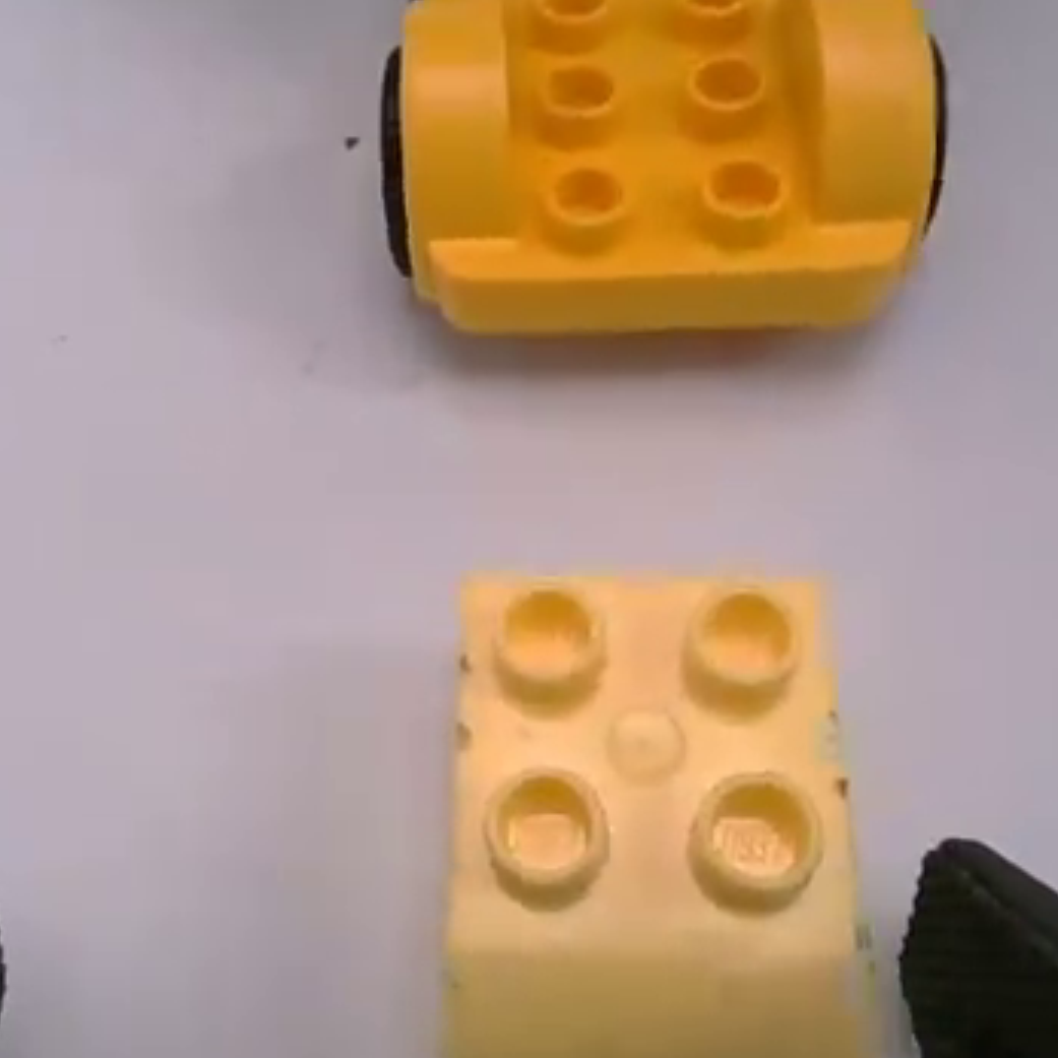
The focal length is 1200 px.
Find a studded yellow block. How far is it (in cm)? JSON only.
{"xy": [657, 952], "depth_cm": 8.9}
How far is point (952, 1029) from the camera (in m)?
0.087
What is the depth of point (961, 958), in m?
0.086
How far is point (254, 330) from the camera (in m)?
0.149
